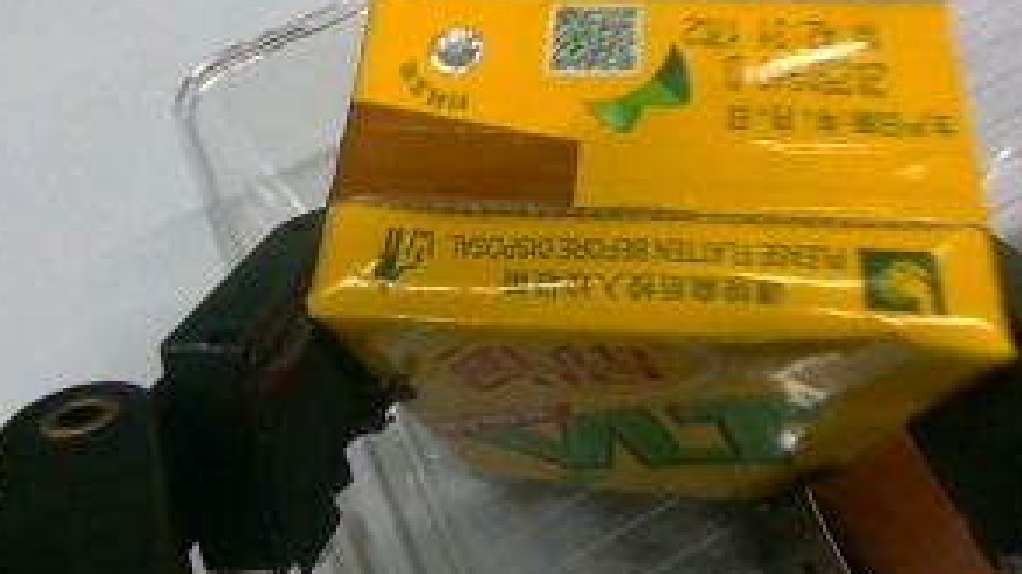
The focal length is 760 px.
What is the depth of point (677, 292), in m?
0.067
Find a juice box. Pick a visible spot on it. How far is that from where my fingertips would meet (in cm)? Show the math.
Where the fingertips would meet: pixel (620, 245), depth ≈ 11.2 cm
Juice box: pixel (659, 260), depth ≈ 6.8 cm
Ahead = object depth - fingertip depth = 6.8 - 11.2 = -4.4 cm
Right of the fingertips ≈ 0.0 cm
Down from the fingertips ≈ 0.1 cm
Total distance = sqrt(ahead^2 + right^2 + down^2) = sqrt((-4.4)^2 + 0.0^2 + 0.1^2) = 4.4 cm
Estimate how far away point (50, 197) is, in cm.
21.5
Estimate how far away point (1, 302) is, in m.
0.201
